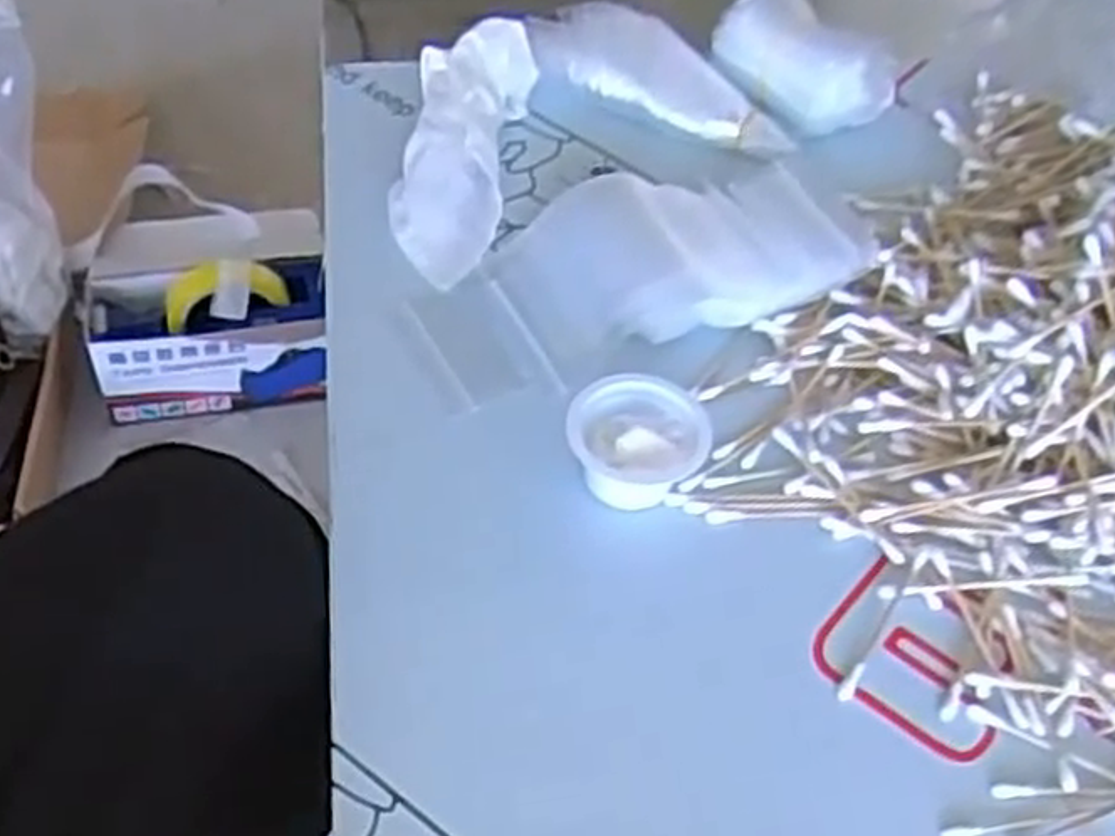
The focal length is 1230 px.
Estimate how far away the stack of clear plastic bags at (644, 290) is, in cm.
53.6
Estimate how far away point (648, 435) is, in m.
0.471
